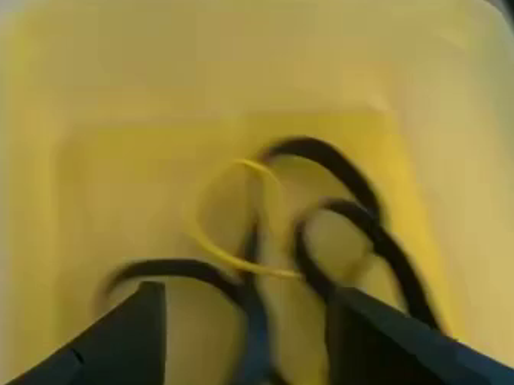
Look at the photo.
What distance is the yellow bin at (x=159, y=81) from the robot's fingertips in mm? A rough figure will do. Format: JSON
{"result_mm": 117}
